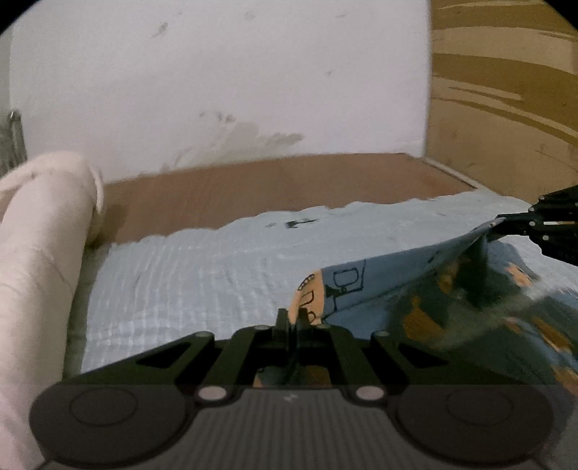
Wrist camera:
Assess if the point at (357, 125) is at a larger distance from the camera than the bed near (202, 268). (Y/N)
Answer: Y
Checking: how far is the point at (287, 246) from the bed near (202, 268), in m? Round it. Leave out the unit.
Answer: 0.15
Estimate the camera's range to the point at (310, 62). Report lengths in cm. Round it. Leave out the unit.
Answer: 101
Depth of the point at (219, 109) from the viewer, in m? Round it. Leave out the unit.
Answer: 1.06
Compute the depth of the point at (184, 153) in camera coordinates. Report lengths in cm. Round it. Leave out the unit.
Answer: 113
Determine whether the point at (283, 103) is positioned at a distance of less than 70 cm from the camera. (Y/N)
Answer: N
